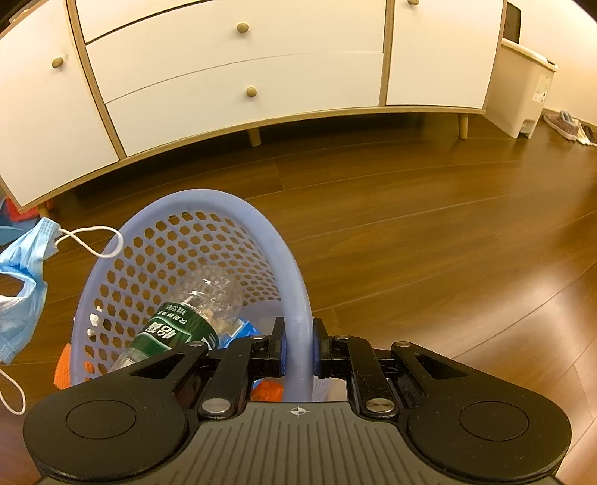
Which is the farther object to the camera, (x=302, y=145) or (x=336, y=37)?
(x=302, y=145)

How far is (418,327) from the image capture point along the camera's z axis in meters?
0.376

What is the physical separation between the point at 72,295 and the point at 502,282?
832mm

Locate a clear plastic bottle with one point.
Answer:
[190,313]

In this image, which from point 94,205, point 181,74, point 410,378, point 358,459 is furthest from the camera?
point 94,205

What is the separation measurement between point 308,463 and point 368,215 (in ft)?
1.677

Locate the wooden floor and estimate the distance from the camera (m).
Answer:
(429,224), 0.501 m

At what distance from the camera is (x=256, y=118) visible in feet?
1.695

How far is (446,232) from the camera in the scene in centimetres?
48.7

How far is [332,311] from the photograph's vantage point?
40.1 cm

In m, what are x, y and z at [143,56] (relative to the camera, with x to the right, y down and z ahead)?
(-0.275, -0.358, 0.336)

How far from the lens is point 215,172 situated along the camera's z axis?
0.631m

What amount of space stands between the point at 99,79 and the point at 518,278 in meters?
0.870

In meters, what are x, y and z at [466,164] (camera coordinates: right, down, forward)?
(0.464, -0.262, 0.640)

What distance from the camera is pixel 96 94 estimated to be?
35.1 cm

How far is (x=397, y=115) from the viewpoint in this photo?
0.802 meters

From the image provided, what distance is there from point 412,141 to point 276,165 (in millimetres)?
402

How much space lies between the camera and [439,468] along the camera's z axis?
0.124 feet

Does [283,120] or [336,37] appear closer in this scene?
[336,37]
